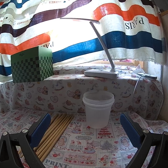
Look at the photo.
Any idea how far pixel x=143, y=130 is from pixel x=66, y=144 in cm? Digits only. 19.3
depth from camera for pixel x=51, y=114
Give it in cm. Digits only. 31.4
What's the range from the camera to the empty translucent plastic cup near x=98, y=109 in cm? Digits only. 21.5
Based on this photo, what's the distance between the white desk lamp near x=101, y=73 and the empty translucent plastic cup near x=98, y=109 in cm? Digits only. 13.3
